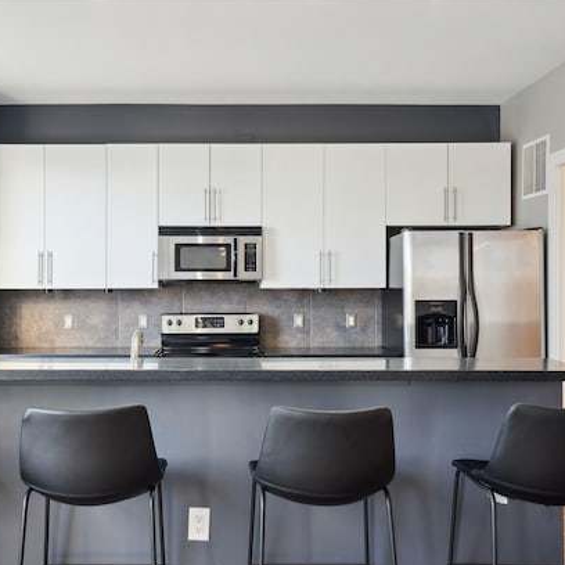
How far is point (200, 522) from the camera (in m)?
2.19
